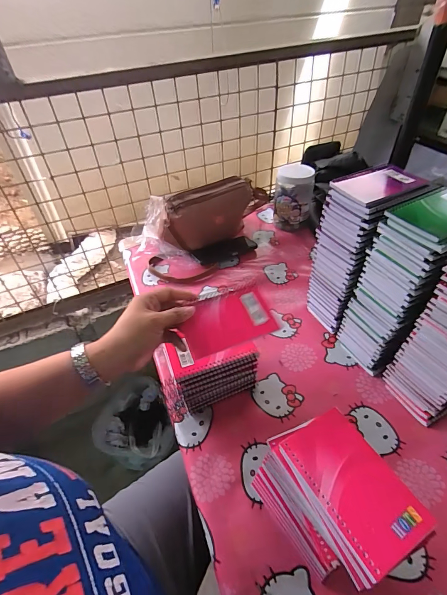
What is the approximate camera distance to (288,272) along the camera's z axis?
0.781 m

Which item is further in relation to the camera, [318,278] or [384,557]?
[318,278]

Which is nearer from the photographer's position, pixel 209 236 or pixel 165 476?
pixel 165 476

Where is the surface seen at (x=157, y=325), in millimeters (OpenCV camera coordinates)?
(-82, 35, 400)

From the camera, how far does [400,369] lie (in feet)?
1.700

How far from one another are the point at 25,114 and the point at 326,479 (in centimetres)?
82.6

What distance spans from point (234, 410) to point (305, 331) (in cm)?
22.4

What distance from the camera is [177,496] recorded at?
0.528 meters

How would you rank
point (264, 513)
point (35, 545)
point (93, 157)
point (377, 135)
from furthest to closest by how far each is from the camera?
point (377, 135) > point (93, 157) > point (264, 513) > point (35, 545)

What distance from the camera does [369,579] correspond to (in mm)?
272

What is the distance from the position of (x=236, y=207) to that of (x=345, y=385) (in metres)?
0.490

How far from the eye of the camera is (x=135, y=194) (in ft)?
2.852

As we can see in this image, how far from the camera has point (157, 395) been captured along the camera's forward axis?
3.925 ft

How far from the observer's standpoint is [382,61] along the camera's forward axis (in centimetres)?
93.0

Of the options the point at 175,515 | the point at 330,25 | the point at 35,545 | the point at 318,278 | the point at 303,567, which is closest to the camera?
the point at 35,545

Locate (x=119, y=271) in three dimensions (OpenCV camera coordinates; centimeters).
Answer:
(-31.9, -8.1, 99.6)

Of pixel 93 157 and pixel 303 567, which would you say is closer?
pixel 303 567

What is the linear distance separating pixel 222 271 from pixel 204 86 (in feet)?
1.461

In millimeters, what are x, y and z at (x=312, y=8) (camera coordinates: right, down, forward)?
(562, -1834, 2051)

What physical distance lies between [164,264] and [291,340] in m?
0.388

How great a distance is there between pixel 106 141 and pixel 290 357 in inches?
25.32

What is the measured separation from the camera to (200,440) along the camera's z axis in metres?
0.512

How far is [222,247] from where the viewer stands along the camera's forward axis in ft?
2.834
